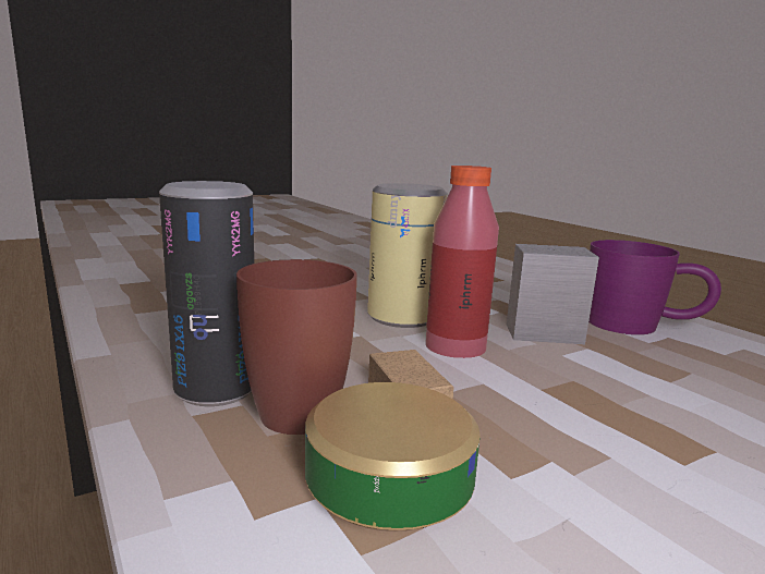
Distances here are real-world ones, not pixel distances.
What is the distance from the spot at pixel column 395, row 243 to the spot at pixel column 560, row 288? approximately 14 cm
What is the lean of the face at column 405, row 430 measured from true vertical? approximately 90 degrees
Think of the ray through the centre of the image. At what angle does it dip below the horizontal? approximately 16 degrees
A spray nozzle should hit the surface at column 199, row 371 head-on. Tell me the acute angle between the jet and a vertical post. approximately 90 degrees
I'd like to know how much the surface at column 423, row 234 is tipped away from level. approximately 90 degrees
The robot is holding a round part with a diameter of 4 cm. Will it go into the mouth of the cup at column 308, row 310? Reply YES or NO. YES
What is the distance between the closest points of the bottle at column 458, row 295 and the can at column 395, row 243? approximately 2 cm
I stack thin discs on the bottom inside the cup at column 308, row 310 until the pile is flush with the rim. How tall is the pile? approximately 9 cm
